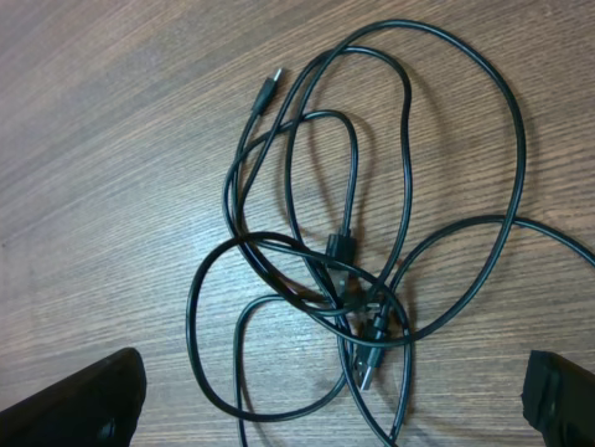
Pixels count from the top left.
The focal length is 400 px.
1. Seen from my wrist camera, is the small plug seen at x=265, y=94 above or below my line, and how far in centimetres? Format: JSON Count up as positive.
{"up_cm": 4.2}
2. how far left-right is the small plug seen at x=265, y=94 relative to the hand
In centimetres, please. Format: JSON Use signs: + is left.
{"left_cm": 4.3}
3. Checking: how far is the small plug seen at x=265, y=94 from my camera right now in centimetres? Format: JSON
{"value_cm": 22.7}
